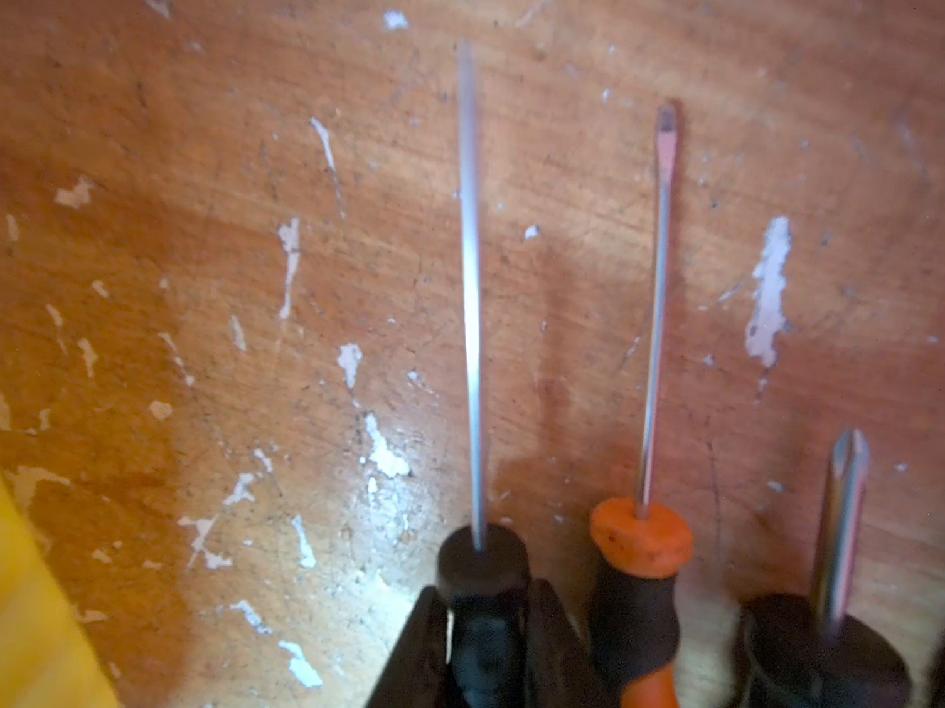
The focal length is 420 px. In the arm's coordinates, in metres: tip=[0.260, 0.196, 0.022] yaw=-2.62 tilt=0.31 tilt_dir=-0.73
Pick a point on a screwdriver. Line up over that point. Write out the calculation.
Screwdriver: at (642, 534)
Where the gripper would land: (488, 609)
Error right in the image ~ 0.031 m
Error up in the image ~ 0.024 m
Image right, in the arm's axes = (cos(yaw), sin(yaw)) = (cos(-2.62), sin(-2.62)) = (-0.867, -0.498)
Image up, in the arm's axes = (-sin(yaw), cos(yaw)) = (0.498, -0.867)
Move = error right * image right + error up * image up = 0.031 * (-0.867, -0.498) + 0.024 * (0.498, -0.867) = (-0.015, -0.036) m
Target = tip + move = (0.260, 0.196) + (-0.015, -0.036) = (0.245, 0.160) m
Length of the move = sqrt((-0.015)**2 + (-0.036)**2) = 0.039 m
Lined up to begin with (within 0.02 m)? 0.039 >= 0.02, so no
